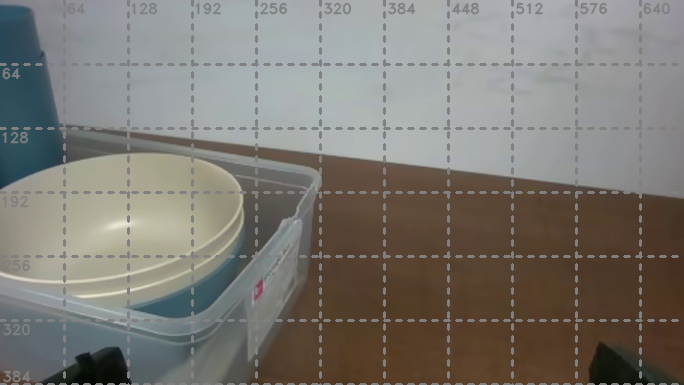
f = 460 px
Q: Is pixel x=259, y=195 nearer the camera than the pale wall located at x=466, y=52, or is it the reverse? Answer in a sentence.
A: Of the two, pixel x=259, y=195 and the pale wall located at x=466, y=52, the one nearest the camera is pixel x=259, y=195.
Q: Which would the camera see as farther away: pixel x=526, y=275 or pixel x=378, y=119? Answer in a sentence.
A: Of pixel x=526, y=275 and pixel x=378, y=119, the more remote from the camera is pixel x=378, y=119.
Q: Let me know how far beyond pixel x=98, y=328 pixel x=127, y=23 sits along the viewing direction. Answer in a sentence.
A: Subtracting the depth of pixel x=98, y=328 from that of pixel x=127, y=23 gives 16.4 inches.
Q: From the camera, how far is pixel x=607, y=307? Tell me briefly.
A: Pixel x=607, y=307 sits 14.9 inches from the camera.
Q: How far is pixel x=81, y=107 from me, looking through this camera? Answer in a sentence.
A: Seen from the camera, pixel x=81, y=107 lies at a depth of 28.0 inches.
